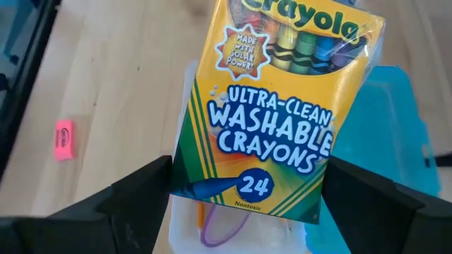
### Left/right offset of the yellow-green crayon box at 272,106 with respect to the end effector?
right: 0.8 cm

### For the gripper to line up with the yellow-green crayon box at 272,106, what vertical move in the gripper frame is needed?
up: 3.2 cm

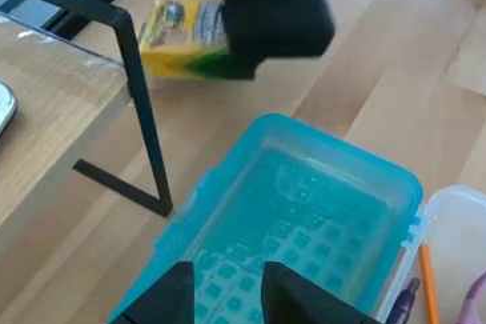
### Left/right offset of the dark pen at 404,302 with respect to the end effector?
right: 13.5 cm

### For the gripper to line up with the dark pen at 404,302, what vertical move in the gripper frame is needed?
down: 9.9 cm

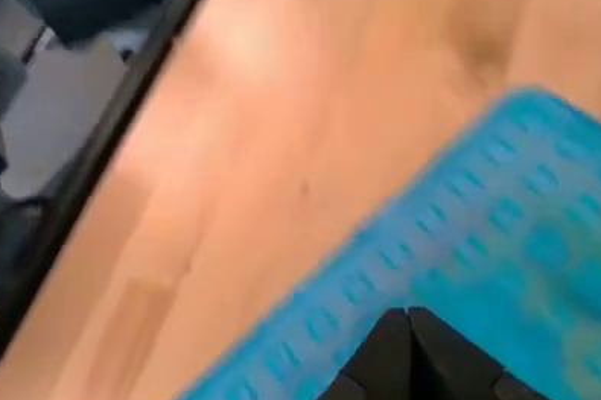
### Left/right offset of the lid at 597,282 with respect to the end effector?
right: 6.0 cm

